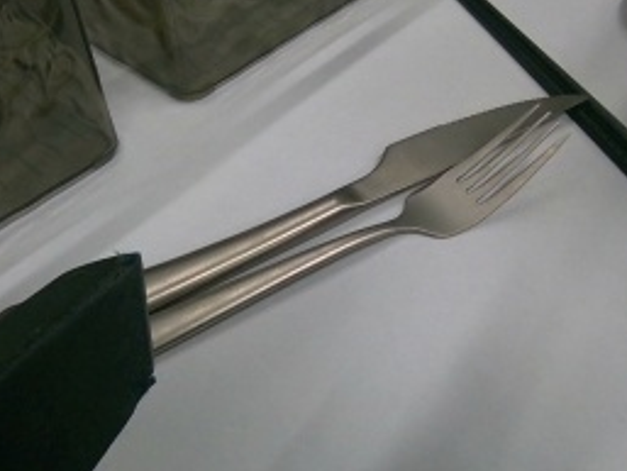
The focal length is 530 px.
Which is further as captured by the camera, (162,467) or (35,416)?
(162,467)

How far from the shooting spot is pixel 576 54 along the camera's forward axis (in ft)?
0.830

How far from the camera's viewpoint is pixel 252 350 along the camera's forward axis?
15.5 centimetres

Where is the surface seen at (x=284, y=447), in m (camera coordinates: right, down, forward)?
(-0.007, 0.055, 0.139)

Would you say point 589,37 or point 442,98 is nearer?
point 442,98

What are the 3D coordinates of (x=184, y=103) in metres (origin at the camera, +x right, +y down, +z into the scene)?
(-0.051, -0.053, 0.218)

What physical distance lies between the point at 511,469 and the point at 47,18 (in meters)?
0.176

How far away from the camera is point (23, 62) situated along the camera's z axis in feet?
0.508

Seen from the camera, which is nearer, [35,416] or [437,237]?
[35,416]

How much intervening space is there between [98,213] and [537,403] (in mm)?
151

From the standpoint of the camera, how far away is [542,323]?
16.2cm

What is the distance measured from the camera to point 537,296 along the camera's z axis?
0.168 meters

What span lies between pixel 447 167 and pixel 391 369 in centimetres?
8.3

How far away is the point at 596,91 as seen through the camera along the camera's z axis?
23.6cm

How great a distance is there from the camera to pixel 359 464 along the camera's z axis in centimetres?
13.6

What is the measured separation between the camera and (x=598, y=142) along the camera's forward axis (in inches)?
8.39

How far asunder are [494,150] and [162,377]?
14.5 cm

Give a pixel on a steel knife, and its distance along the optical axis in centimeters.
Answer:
(418, 162), 19.6 centimeters
